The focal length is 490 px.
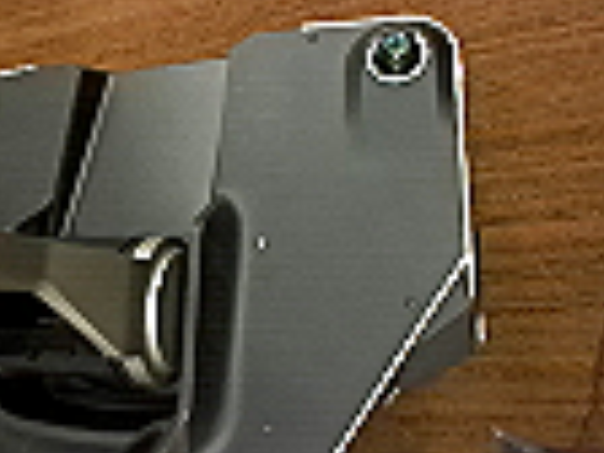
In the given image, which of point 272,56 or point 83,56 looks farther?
point 83,56

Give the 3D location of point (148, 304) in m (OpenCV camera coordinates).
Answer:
(-0.114, 0.058, 0.352)

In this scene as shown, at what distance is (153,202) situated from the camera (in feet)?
1.661

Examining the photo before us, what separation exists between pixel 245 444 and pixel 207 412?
3.9 centimetres

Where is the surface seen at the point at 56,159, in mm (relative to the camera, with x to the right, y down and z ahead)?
(-272, -75, 522)

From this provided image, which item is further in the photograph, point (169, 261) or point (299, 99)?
point (299, 99)

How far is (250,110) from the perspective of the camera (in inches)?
18.95

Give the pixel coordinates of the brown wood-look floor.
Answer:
[590,180]

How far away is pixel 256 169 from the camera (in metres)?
0.458

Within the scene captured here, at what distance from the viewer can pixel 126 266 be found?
340mm

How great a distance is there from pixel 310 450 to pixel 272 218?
0.193 m

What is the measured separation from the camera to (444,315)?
1.289 ft

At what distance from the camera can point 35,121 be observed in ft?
1.795

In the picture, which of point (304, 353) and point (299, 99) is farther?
point (299, 99)

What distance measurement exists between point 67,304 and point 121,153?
29.4cm

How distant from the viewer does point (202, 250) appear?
0.399m

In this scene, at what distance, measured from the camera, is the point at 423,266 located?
40.2cm
